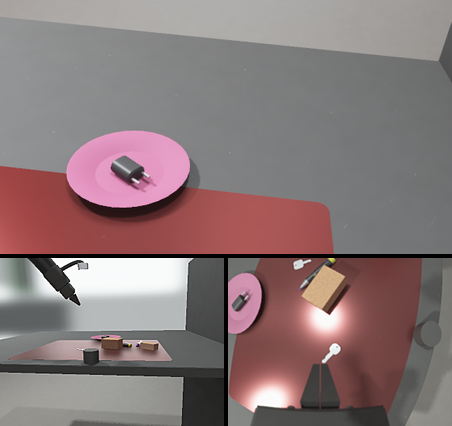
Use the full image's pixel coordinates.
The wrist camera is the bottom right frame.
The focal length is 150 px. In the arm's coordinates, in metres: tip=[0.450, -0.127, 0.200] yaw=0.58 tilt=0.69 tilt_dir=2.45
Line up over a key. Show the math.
Key: pixel (332, 351)
Where the gripper would land, going straight down: (341, 351)
Error right in the picture ≈ -0.018 m
Error up in the picture ≈ 0.000 m
Picture right, in the arm's axes = (cos(yaw), sin(yaw)) = (cos(0.58), sin(0.58)) = (0.836, 0.548)
Picture up, in the arm's axes = (-sin(yaw), cos(yaw)) = (-0.548, 0.836)
Move = error right × picture right + error up × picture up = -0.018 × (0.836, 0.548) + 0.000 × (-0.548, 0.836) = (-0.015, -0.010) m
Target = tip + move = (0.450, -0.127) + (-0.015, -0.010) = (0.435, -0.137) m
Length of the move = √((-0.015)² + (-0.010)²) = 0.018 m
Lined up to begin with (within 0.02 m)? 0.018 < 0.02, so yes
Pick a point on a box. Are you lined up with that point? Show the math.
Box: pixel (324, 288)
Where the gripper would land, going straight down: (341, 351)
Error right in the picture ≈ -0.027 m
Error up in the picture ≈ 0.125 m
Picture right, in the arm's axes = (cos(yaw), sin(yaw)) = (cos(0.58), sin(0.58)) = (0.836, 0.548)
Picture up, in the arm's axes = (-sin(yaw), cos(yaw)) = (-0.548, 0.836)
Move = error right × picture right + error up × picture up = -0.027 × (0.836, 0.548) + 0.125 × (-0.548, 0.836) = (-0.091, 0.090) m
Target = tip + move = (0.450, -0.127) + (-0.091, 0.090) = (0.359, -0.037) m
Length of the move = √((-0.091)² + 0.090²) = 0.128 m
Lined up (within 0.02 m)? 0.128 ≥ 0.02, so no
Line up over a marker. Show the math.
Marker: pixel (313, 274)
Where the gripper would land, going straight down: (341, 351)
Error right in the picture ≈ -0.059 m
Error up in the picture ≈ 0.173 m
Picture right, in the arm's axes = (cos(yaw), sin(yaw)) = (cos(0.58), sin(0.58)) = (0.836, 0.548)
Picture up, in the arm's axes = (-sin(yaw), cos(yaw)) = (-0.548, 0.836)
Move = error right × picture right + error up × picture up = -0.059 × (0.836, 0.548) + 0.173 × (-0.548, 0.836) = (-0.144, 0.112) m
Target = tip + move = (0.450, -0.127) + (-0.144, 0.112) = (0.306, -0.015) m
Length of the move = √((-0.144)² + 0.112²) = 0.182 m
Lined up to begin with (within 0.02 m)? 0.182 ≥ 0.02, so no
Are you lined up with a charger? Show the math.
Charger: pixel (239, 302)
Where the gripper would land, going straight down: (341, 351)
Error right in the picture ≈ -0.268 m
Error up in the picture ≈ 0.123 m
Picture right, in the arm's axes = (cos(yaw), sin(yaw)) = (cos(0.58), sin(0.58)) = (0.836, 0.548)
Picture up, in the arm's axes = (-sin(yaw), cos(yaw)) = (-0.548, 0.836)
Move = error right × picture right + error up × picture up = -0.268 × (0.836, 0.548) + 0.123 × (-0.548, 0.836) = (-0.291, -0.044) m
Target = tip + move = (0.450, -0.127) + (-0.291, -0.044) = (0.159, -0.171) m
Length of the move = √((-0.291)² + (-0.044)²) = 0.294 m
Lined up (within 0.02 m)? 0.294 ≥ 0.02, so no
